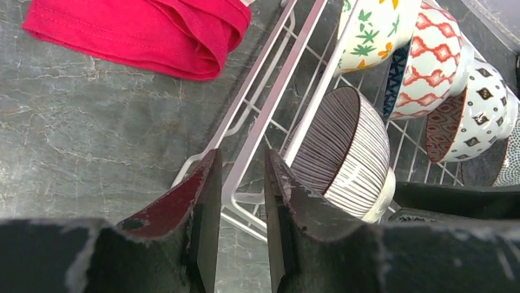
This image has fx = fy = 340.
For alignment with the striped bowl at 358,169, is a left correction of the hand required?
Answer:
No.
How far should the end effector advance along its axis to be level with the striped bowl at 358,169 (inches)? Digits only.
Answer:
0.5
